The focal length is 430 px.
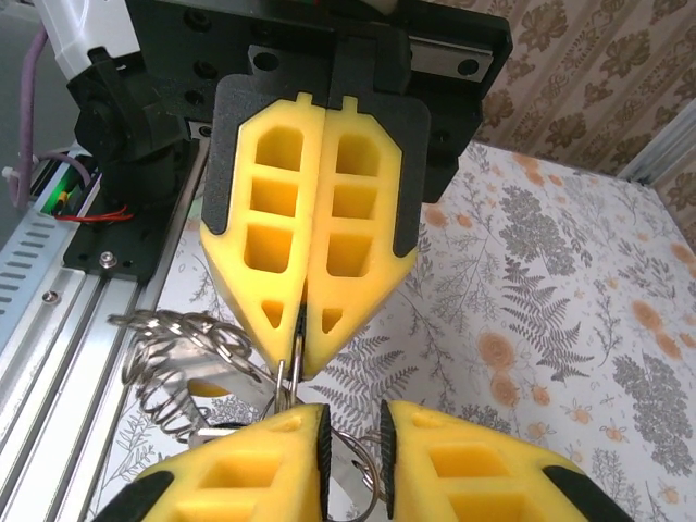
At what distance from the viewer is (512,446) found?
69mm

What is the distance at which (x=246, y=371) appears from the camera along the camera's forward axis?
0.111 metres

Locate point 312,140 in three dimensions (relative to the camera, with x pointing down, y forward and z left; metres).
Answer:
(-0.028, 0.099, 0.009)

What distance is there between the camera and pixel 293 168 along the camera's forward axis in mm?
107

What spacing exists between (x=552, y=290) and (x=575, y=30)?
385 millimetres

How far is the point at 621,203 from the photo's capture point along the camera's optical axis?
2.174 ft

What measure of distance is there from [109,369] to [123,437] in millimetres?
54

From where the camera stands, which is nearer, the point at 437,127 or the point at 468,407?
the point at 437,127

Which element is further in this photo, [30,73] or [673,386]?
[673,386]

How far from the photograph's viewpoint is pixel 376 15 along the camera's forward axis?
0.119 meters

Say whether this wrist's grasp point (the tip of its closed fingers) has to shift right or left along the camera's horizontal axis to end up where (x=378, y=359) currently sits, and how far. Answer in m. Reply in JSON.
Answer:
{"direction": "right", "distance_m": 0.024}

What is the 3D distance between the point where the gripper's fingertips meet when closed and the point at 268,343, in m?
0.026

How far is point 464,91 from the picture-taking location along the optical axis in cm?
13.3

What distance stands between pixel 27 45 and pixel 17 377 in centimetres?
42.9

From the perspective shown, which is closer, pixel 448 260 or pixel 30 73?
pixel 30 73

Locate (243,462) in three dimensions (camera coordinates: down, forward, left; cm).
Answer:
(3.4, 7.0, 1.8)

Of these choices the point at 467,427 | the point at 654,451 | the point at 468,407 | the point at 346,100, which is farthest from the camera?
the point at 654,451

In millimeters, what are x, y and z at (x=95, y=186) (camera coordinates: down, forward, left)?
(-73, 416, 253)

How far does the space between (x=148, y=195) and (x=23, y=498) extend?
24.1 centimetres

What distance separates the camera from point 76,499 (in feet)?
0.870

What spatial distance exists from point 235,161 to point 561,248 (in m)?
0.545

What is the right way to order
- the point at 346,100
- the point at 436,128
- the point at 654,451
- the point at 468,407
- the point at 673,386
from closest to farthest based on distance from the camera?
the point at 346,100 → the point at 436,128 → the point at 468,407 → the point at 654,451 → the point at 673,386

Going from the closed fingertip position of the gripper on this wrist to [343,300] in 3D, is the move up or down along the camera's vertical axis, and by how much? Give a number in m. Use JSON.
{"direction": "up", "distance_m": 0.026}

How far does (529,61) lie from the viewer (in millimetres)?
635

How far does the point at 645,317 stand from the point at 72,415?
60.1 centimetres

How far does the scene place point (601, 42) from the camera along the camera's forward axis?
24.08 inches

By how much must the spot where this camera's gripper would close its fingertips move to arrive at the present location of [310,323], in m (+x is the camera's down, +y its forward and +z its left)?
(-0.021, 0.004, 0.010)
